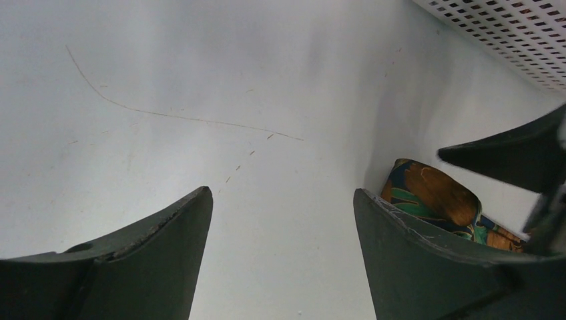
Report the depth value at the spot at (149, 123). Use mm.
189 mm
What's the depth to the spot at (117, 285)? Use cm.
6.7 cm
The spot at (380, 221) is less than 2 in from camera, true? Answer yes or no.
No
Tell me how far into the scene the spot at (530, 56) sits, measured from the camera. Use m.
0.281 m
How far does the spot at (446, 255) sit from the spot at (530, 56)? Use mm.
324 mm
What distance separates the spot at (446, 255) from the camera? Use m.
0.065 m
